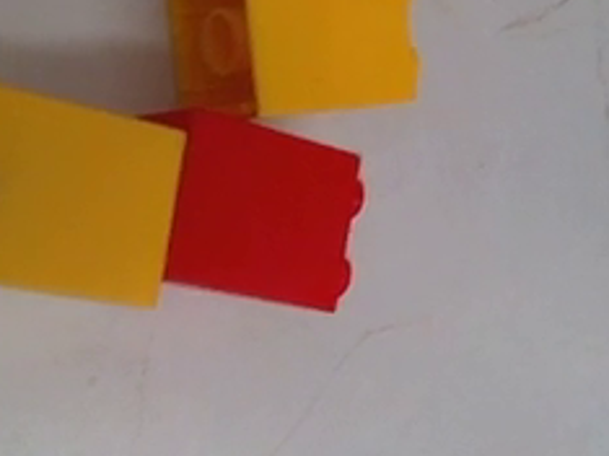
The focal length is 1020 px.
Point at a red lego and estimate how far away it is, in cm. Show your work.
Position in the image: (257, 211)
Endpoints: (230, 295), (261, 126)
Apparent span = sqrt((261 - 230)^2 + (295 - 126)^2) = 172 px
Physical span ≈ 3.1 cm
Depth = focal length * physical span / apparent span = 1020 * 3.1 / 172 = 18.4 cm
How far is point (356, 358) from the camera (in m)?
0.238
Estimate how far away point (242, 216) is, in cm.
18.6
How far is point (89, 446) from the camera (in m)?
0.203
